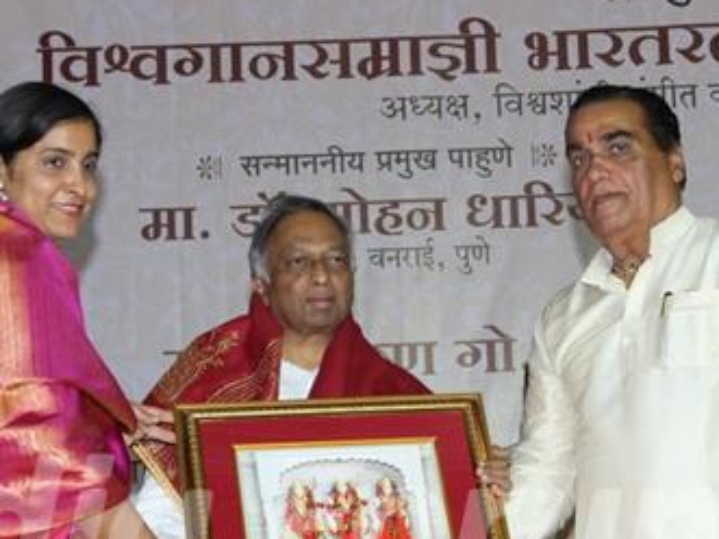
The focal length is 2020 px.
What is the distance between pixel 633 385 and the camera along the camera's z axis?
3.85 metres

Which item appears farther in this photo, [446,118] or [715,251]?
[446,118]

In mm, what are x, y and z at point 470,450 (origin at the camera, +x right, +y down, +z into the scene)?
(233, 381, 4231)

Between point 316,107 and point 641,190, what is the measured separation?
287 centimetres

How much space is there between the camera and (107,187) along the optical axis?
263 inches

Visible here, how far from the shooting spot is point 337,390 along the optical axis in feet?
14.2

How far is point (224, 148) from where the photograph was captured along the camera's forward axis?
6704 mm

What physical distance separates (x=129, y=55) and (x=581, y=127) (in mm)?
3032

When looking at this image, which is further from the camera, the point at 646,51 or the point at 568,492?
the point at 646,51

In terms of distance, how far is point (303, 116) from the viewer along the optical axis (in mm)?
6716

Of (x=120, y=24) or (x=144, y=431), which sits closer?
(x=144, y=431)

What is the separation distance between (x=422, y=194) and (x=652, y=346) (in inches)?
112

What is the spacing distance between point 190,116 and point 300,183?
434mm

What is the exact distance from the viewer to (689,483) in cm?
374

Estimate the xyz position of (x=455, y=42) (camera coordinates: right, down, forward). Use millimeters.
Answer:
(316, -751, 6720)

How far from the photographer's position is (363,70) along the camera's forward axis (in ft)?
22.1

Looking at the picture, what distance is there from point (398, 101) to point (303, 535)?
9.34ft

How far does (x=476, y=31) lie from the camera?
264 inches

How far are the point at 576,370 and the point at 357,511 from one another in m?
0.54

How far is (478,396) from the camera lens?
14.1ft

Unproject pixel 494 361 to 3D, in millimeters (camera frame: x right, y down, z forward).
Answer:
(442, 303, 6629)
